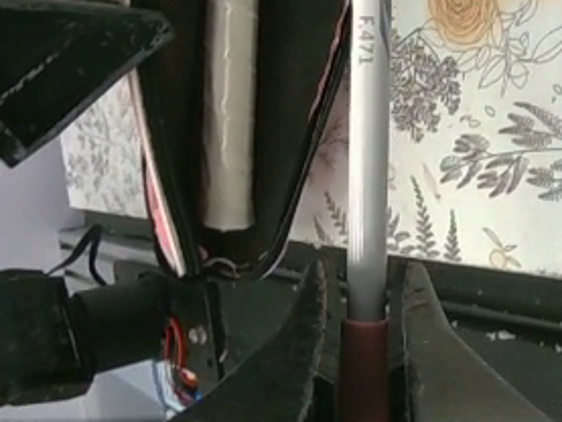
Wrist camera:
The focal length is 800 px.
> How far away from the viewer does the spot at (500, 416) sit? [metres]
0.078 m.
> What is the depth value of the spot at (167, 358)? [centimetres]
61.5 cm.
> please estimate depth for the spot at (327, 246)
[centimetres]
41.7 cm.
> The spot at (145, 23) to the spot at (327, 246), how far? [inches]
5.9 in.
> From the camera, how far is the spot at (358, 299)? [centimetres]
13.0 cm.
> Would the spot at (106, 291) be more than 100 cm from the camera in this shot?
Nope.
